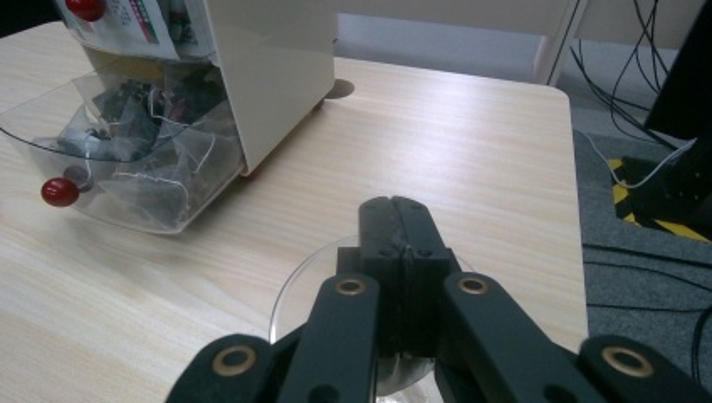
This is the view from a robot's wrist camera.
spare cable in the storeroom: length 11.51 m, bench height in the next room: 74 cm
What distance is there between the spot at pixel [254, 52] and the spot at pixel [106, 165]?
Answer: 11.4 centimeters
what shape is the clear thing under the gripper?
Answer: it looks round, with a circular rim.
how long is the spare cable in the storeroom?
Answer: the spare cable is 11.51 m long.
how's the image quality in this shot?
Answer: it's a bit soft and grainy, with a pale glare on the tabletop.
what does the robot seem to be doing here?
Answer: the gripper seems to be closed over a clear round object on the table, maybe to handle it.
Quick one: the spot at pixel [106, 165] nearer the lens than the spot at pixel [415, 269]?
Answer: no
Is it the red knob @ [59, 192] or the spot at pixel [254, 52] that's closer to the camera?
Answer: the red knob @ [59, 192]
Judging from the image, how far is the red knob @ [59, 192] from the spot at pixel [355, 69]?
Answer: 33.5 centimeters
